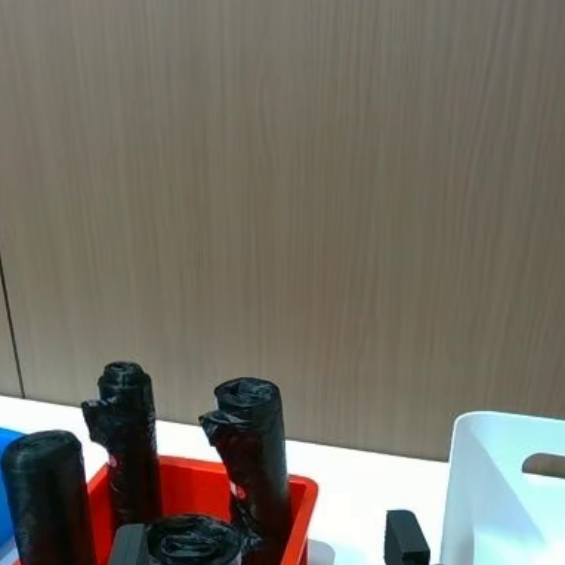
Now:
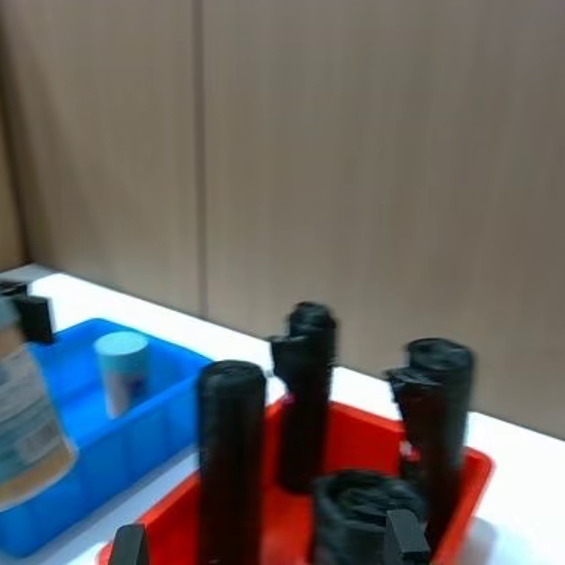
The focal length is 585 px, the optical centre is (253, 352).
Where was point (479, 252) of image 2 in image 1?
[276, 294]
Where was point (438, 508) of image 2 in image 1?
[273, 538]
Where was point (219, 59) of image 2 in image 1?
[0, 136]
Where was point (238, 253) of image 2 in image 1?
[49, 325]
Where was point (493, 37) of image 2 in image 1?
[253, 106]
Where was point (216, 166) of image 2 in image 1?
[12, 240]
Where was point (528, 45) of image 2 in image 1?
[283, 111]
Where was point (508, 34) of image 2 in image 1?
[264, 103]
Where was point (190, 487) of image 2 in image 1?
out of view
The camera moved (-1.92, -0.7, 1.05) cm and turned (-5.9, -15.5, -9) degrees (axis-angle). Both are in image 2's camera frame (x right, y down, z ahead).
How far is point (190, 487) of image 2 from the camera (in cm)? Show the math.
Same point in image 1: out of view, so can't triangulate
Depth ≈ 38.9 cm
